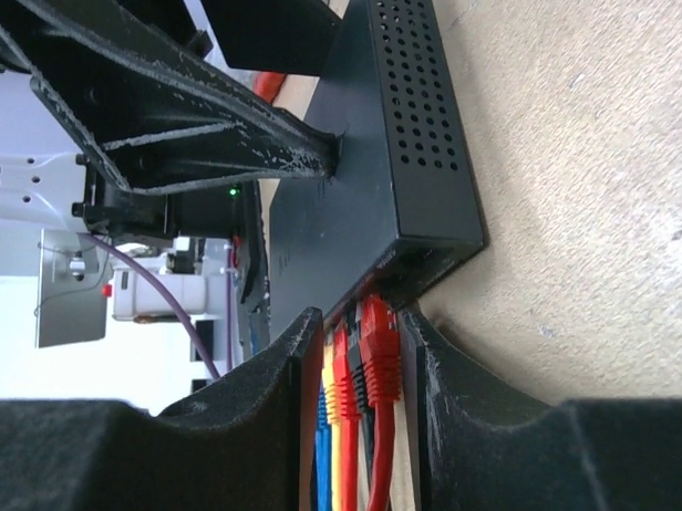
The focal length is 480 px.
### Can you see whether the point at <541, 190> or the point at <194, 289> is farther from the camera?
Of the point at <541, 190> and the point at <194, 289>, the more distant from the viewpoint is the point at <194, 289>.

### What depth would a depth sensor at the camera report for the point at <148, 386>, in meters?
Seen from the camera, the point at <148, 386> lies at a depth of 2.466 m.

### Find the difference in distance from the camera, the point at <17, 219> versus the point at <241, 63>. I need it in meters.
Taking the point at <241, 63> as the reference, the point at <17, 219> is farther away by 0.207 m.

### Under 1.2 m from the camera, the point at <161, 340>?
no

### what depth is the point at <186, 194> at
I need it in meters.
From the lens, the point at <186, 194> is about 0.478 m away.

